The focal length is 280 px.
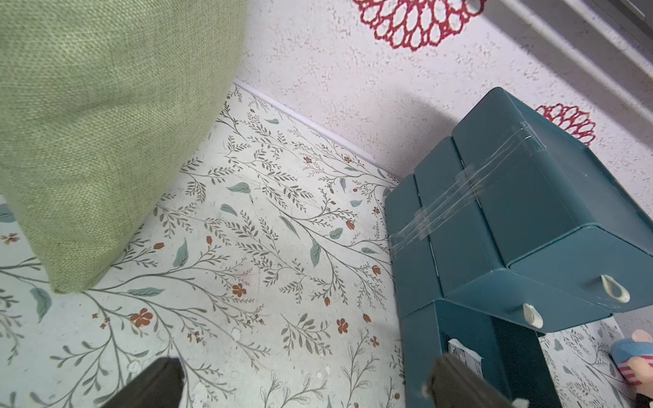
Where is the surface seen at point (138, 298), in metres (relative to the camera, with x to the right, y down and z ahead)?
(-0.168, 0.080, 0.237)

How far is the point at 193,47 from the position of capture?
22.0 cm

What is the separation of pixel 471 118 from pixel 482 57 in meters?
0.145

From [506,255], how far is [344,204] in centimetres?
23.2

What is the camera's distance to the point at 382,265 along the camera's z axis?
0.415 m

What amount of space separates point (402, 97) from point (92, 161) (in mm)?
476

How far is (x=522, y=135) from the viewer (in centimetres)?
30.6

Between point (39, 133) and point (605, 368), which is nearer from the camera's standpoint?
point (39, 133)

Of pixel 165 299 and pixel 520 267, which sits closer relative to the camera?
pixel 165 299

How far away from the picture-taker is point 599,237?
23.8 cm

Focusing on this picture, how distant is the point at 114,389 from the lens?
0.197 m

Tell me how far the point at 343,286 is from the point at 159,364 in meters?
0.291

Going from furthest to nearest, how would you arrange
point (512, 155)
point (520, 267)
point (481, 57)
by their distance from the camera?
point (481, 57) > point (512, 155) > point (520, 267)

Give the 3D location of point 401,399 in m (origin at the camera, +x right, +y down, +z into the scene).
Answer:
(0.082, 0.203, 0.304)

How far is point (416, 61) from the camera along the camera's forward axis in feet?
1.557

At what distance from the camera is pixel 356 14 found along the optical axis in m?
0.439

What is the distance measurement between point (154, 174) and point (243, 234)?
12.2cm

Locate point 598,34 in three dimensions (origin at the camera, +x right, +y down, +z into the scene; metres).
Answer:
(0.389, -0.226, 0.426)

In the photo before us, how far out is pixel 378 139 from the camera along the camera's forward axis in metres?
0.578

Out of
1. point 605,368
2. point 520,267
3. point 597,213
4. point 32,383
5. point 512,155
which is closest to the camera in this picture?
point 32,383

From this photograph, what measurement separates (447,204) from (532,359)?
0.235m

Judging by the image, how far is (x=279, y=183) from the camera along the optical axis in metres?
0.405

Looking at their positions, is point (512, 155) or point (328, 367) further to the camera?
point (512, 155)
